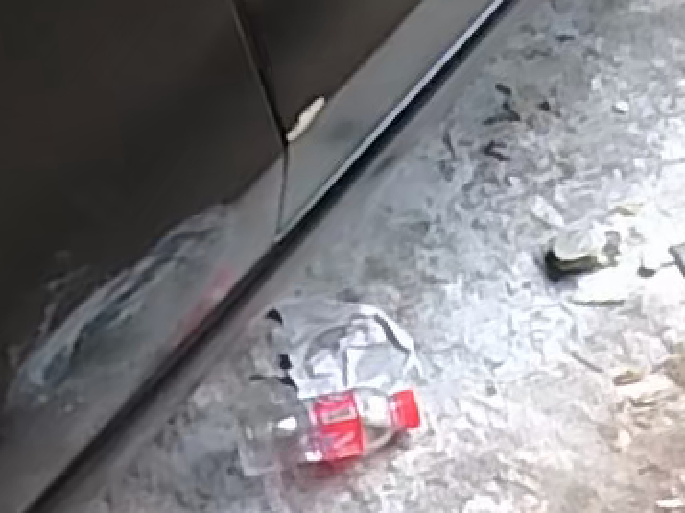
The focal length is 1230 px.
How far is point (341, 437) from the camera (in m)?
0.926
